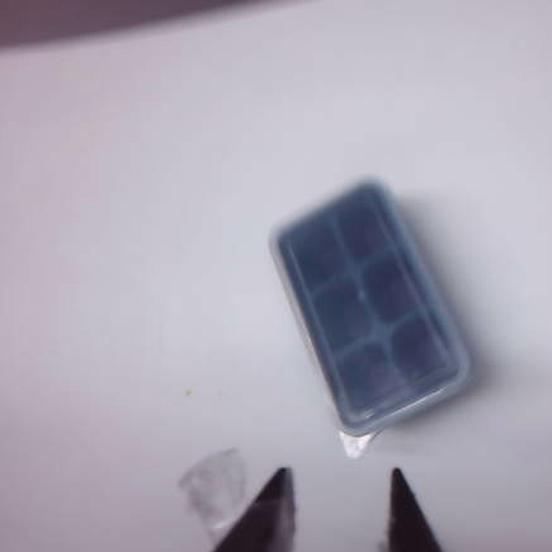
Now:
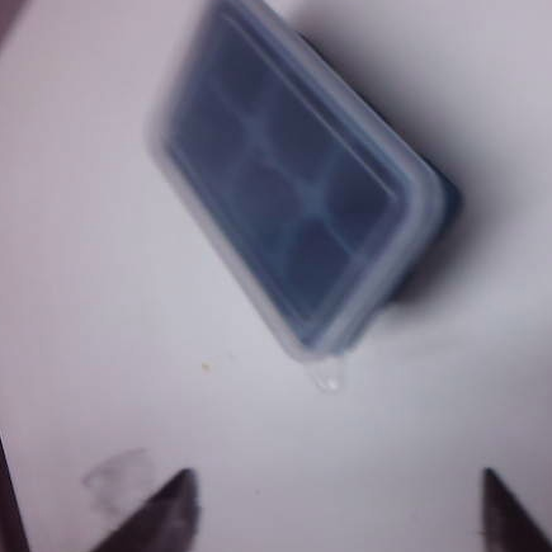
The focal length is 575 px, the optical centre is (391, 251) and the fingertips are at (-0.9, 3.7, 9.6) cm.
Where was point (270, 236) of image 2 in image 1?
[339, 339]
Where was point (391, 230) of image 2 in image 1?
[438, 382]
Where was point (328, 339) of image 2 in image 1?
[365, 427]
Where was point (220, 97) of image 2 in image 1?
[335, 233]
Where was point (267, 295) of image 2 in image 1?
[324, 378]
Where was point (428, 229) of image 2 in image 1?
[459, 390]
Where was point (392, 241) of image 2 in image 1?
[438, 389]
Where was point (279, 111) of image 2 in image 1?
[381, 269]
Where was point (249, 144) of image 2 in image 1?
[346, 274]
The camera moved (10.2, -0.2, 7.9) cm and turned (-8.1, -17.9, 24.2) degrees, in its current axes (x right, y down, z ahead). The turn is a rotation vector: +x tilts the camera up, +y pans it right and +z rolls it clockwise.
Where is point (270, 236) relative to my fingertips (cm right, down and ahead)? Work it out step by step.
Same point in image 1: (339, 339)
Lens distortion: small
Corrected for the turn = (339, 339) rotated by (8.1, 17.9, -24.2) degrees = (540, 236)
Parallax in x = 540 - 270 = 270 px
Pixels from centre = 540 - 391 = 149 px
Depth = (focal length * move right - pixels from centre * move ahead) / parallax = (575 * 10.2 - 149 * 7.9) / 270 = (5865 - 1177.1) / 270 = 4687.9 / 270 = 17.4 cm
Right of the camera = (x - centre x) * depth / focal length = (270 - 391) * 17.4 / 575 = -3.7 cm
Down from the camera = (y - centre y) * depth / focal length = (236 - 251) * 17.4 / 575 = -0.5 cm
From the fingertips = (right, down, depth) - fingertips = (-3.7, -0.5, 17.4) - (-0.9, 3.7, 9.6) = (-2.8, -4.2, 7.8) cm
If I closed now, would that point be between the fingertips? no
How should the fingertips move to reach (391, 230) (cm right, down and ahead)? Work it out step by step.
Same point in image 1: (438, 382)
Lens distortion: small
Corrected for the turn = (438, 382) rotated by (8.1, 17.9, -24.2) degrees = (660, 236)
Parallax in x = 660 - 391 = 269 px
Pixels from centre = 660 - 391 = 269 px
Depth = (focal length * move right - pixels from centre * move ahead) / parallax = (575 * 10.2 - 269 * 7.9) / 269 = (5865 - 2125.1) / 269 = 3739.9 / 269 = 13.9 cm
Right of the camera = (x - centre x) * depth / focal length = (391 - 391) * 13.9 / 575 = 0.0 cm
Down from the camera = (y - centre y) * depth / focal length = (230 - 251) * 13.9 / 575 = -0.5 cm
From the fingertips = (right, down, depth) - fingertips = (0.0, -0.5, 13.9) - (-0.9, 3.7, 9.6) = (0.9, -4.2, 4.3) cm
If I closed now, would that point be between the fingertips? no
